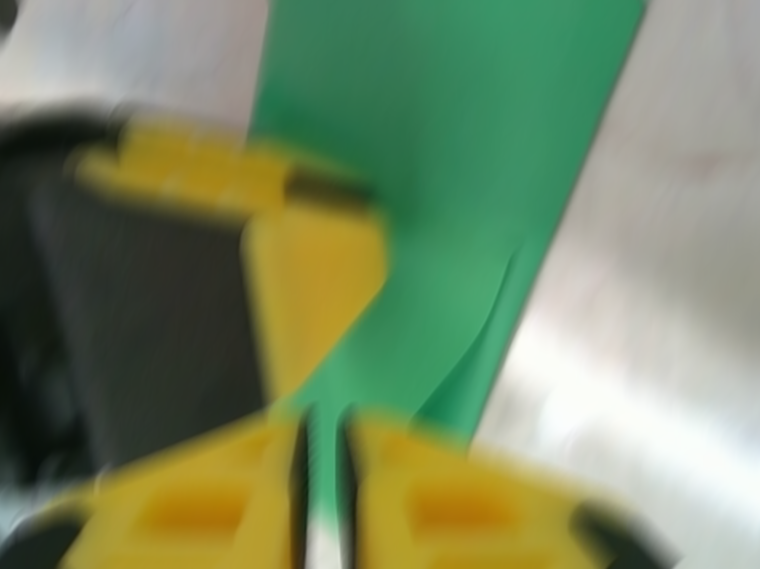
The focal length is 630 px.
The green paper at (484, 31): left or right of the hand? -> Right
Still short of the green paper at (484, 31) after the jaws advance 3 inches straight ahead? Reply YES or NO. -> NO
